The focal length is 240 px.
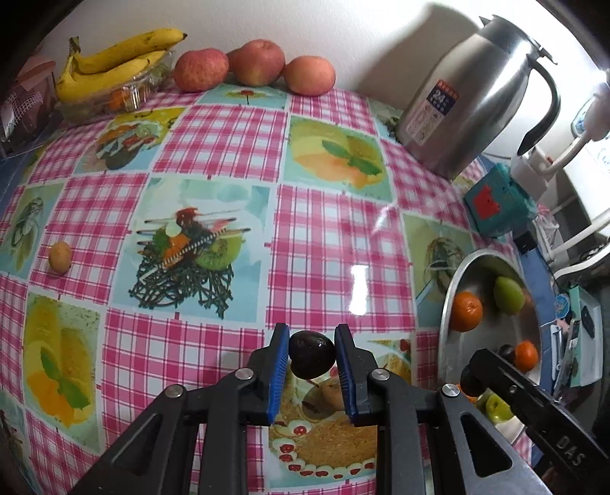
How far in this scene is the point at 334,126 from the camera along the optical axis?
24.9cm

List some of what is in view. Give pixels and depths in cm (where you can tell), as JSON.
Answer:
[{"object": "dark plum", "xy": [312, 357], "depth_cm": 11.8}, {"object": "big pink checked table cloth", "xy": [323, 243], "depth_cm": 18.5}, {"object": "small tan fruit", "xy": [60, 257]}]

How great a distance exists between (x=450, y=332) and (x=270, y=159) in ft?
0.777

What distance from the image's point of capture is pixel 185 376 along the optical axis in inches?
4.95

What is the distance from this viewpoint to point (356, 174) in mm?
223

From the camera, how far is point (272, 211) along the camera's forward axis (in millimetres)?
184

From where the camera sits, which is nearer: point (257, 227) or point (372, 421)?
point (372, 421)

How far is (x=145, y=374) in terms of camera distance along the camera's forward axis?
0.117 m

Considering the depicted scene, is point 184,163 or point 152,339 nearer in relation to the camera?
point 152,339

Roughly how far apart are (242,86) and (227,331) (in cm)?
32.6

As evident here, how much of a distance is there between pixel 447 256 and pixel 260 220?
0.634ft

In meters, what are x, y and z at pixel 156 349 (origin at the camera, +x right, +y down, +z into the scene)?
(-0.102, 0.054, 0.126)

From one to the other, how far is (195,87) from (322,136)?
19.3 centimetres

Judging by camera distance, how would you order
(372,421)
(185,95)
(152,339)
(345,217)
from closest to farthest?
(372,421) < (152,339) < (345,217) < (185,95)

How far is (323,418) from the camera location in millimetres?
138

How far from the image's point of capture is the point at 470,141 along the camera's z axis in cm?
21.8

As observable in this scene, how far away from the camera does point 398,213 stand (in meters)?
0.221

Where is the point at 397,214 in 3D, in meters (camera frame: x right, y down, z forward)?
(0.089, -0.054, 0.220)
